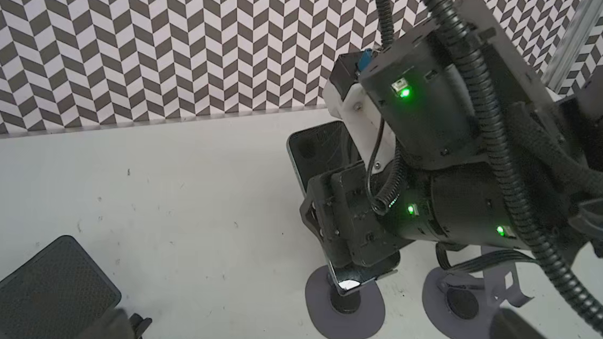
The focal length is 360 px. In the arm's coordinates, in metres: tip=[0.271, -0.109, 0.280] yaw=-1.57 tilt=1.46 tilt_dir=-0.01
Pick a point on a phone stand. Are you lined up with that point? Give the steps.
Phone stand: at (362, 321)
Where the gripper would land if it went straight down: below the image
Offset right in the image ≈ 0.089 m
Offset up in the image ≈ 0.152 m
Image right, in the arm's axes = (cos(yaw), sin(yaw)) = (cos(-1.57), sin(-1.57)) = (0.001, -1.000)
Image up, in the arm's axes = (-sin(yaw), cos(yaw)) = (1.000, 0.001)
Move = offset right * image right + offset up * image up = 0.089 * (0.001, -1.000) + 0.152 * (1.000, 0.001) = (0.152, -0.089) m
Target = tip + move = (0.271, -0.109) + (0.152, -0.089) = (0.423, -0.198) m
Distance to move = sqrt(0.152^2 + (-0.089)^2) = 0.176 m
Lined up (within 0.02 m)? 0.176 >= 0.02, so no
